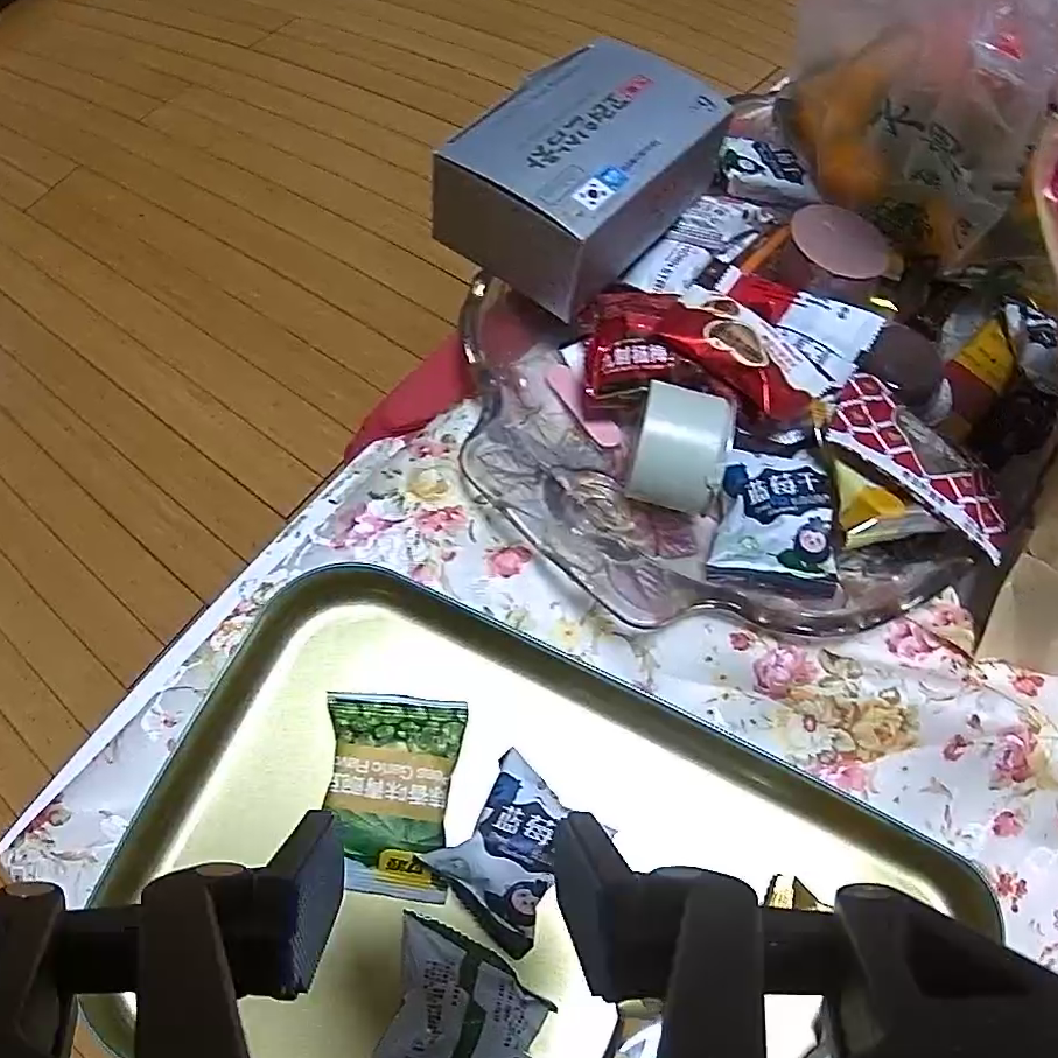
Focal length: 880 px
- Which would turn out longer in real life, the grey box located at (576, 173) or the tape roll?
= grey box
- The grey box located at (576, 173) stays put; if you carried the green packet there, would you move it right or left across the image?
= right
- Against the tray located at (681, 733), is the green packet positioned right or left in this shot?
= left
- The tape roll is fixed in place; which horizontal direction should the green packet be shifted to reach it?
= right
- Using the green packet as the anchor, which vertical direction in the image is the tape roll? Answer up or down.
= up
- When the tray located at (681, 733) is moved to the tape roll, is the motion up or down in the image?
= up
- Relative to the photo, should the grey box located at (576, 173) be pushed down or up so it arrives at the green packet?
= down
